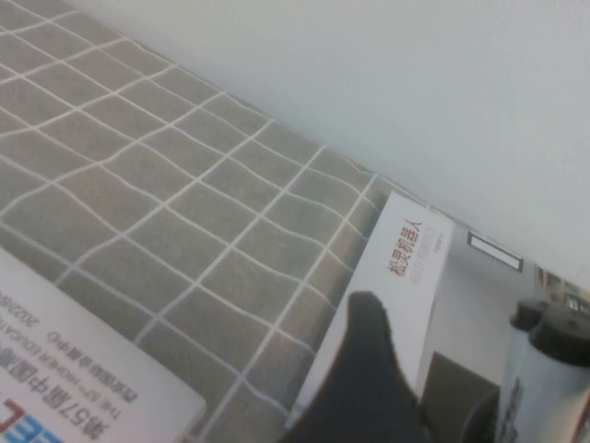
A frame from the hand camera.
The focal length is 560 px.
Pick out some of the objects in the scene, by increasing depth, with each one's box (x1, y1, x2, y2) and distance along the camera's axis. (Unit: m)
clear bottle with black cap: [497, 305, 590, 443]; 0.126 m
white printed box: [0, 248, 206, 443]; 0.191 m
white printed box: [286, 193, 545, 441]; 0.362 m

